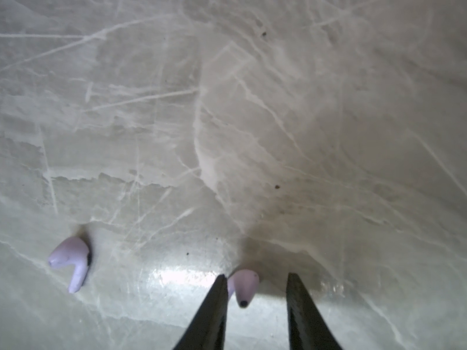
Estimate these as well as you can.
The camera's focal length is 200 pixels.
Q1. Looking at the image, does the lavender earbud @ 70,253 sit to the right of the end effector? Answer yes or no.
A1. no

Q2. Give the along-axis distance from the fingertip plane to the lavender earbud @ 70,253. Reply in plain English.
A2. Along the tool axis, the lavender earbud @ 70,253 sits beyond the tool tip by 16 mm.

